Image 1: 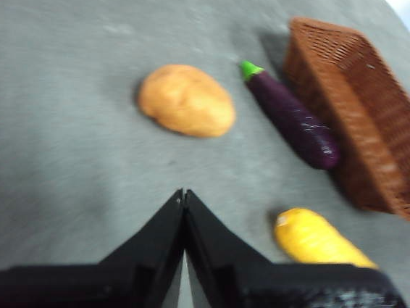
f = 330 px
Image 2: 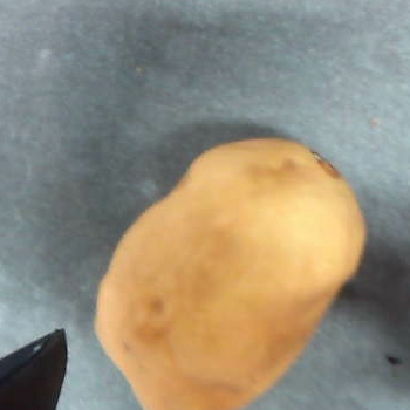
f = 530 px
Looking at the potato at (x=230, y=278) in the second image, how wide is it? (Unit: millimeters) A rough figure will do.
Approx. 61 millimetres.
